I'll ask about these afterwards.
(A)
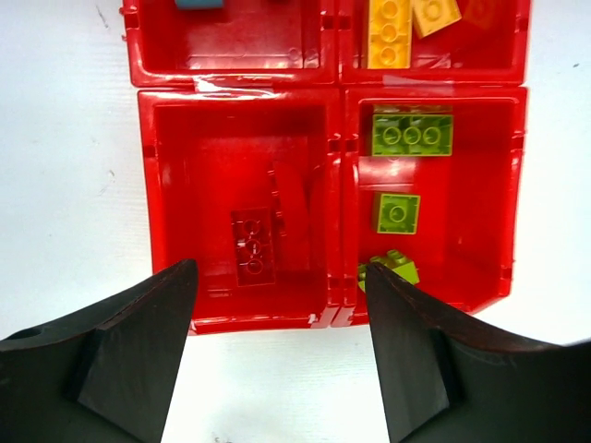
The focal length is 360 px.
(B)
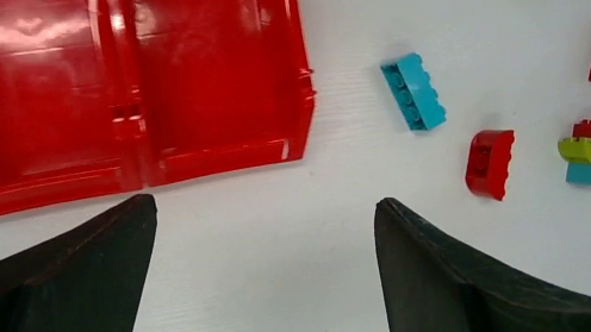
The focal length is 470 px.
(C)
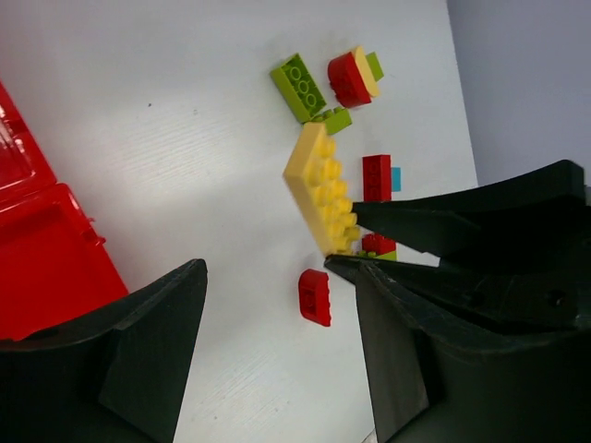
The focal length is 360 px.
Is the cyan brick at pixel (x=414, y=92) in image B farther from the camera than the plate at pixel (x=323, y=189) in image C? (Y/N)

Y

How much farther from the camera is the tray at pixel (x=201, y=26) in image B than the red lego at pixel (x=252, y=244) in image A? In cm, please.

6.6 centimeters

